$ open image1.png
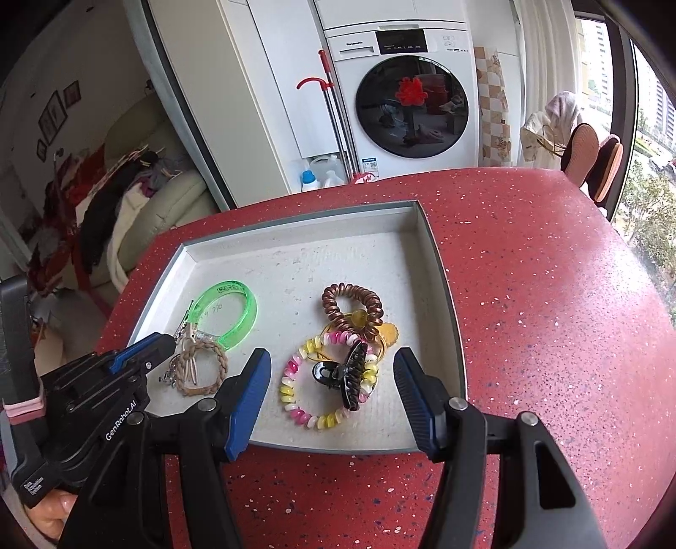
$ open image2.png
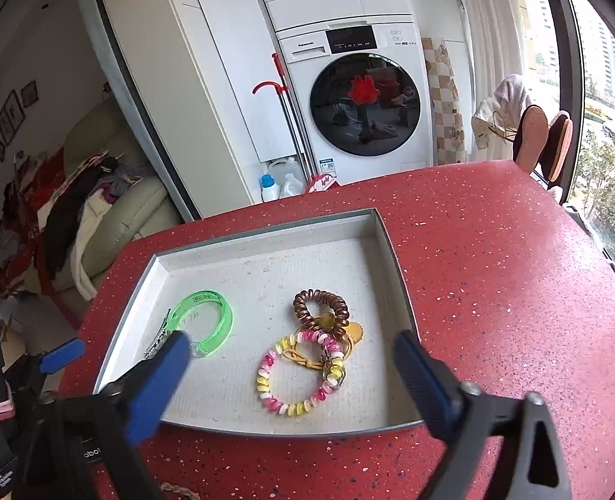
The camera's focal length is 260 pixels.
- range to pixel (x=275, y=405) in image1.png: 17.1 centimetres
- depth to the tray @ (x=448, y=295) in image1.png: 15.8 centimetres
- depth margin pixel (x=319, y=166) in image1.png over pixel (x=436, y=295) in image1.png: 99.1 centimetres
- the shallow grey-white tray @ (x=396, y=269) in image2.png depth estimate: 20.6 centimetres
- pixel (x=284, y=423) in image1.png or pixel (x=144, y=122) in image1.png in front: pixel (x=284, y=423) in image1.png
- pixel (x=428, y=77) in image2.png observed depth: 93.0 centimetres
